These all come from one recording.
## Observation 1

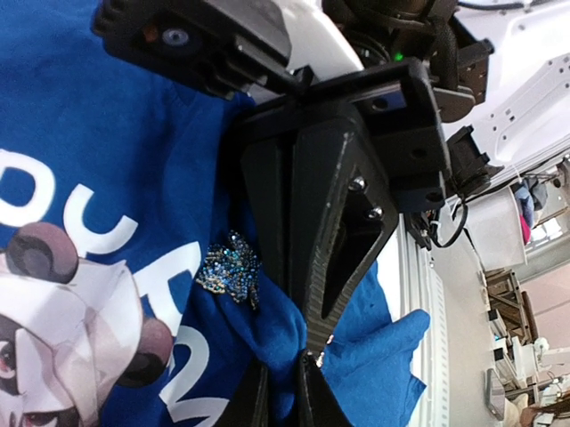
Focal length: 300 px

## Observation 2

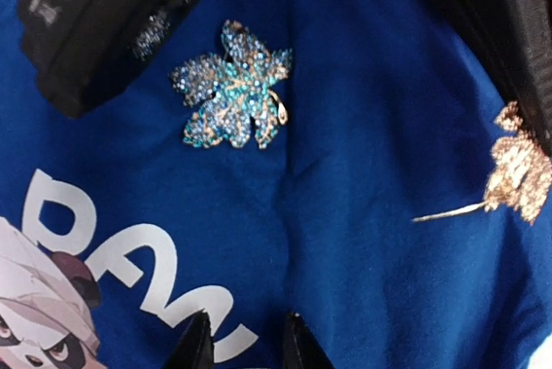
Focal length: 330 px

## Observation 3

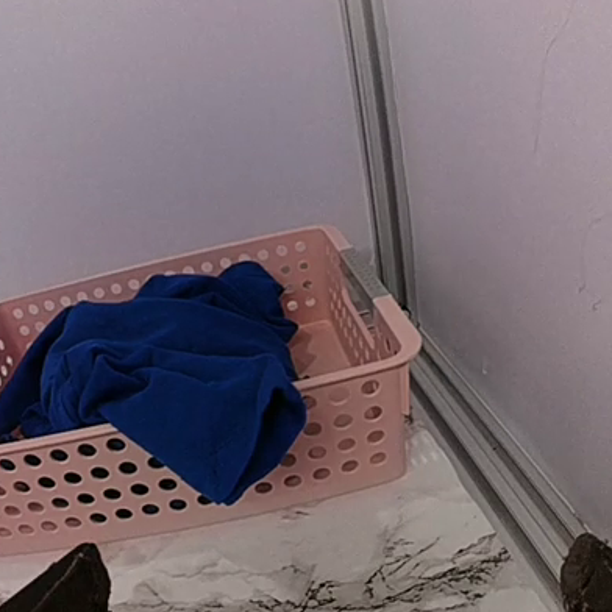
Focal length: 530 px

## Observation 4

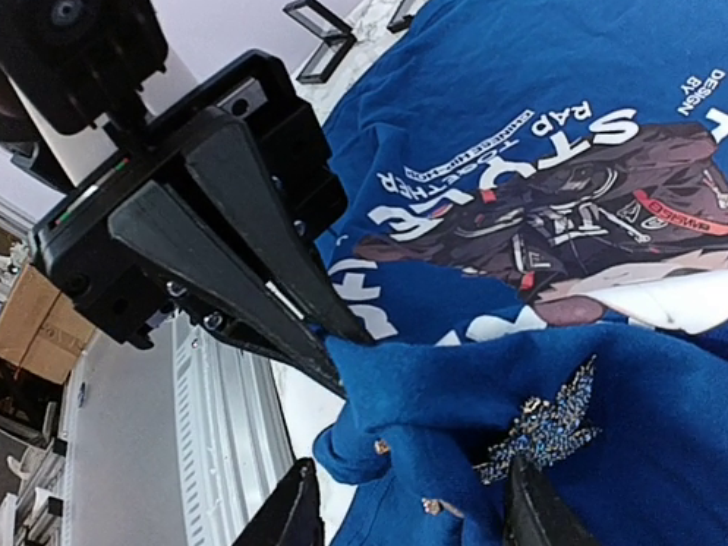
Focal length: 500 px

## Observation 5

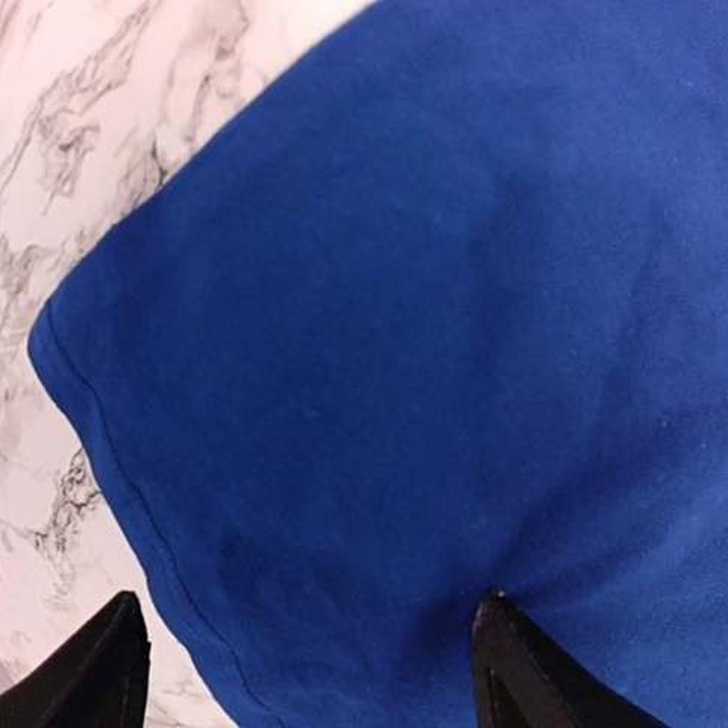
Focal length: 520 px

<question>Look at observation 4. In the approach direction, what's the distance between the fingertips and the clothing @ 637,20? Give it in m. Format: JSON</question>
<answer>{"answer_m": 0.242}</answer>
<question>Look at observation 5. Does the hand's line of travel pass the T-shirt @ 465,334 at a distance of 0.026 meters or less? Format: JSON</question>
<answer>{"answer": false}</answer>
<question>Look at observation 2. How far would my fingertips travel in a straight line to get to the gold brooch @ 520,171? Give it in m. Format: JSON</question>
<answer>{"answer_m": 0.089}</answer>
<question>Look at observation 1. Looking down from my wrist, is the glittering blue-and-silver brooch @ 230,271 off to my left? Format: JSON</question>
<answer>{"answer": true}</answer>
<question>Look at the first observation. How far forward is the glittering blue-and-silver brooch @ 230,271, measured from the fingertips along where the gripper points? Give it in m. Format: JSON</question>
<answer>{"answer_m": 0.024}</answer>
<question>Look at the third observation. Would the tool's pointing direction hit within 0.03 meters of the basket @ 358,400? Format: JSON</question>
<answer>{"answer": false}</answer>
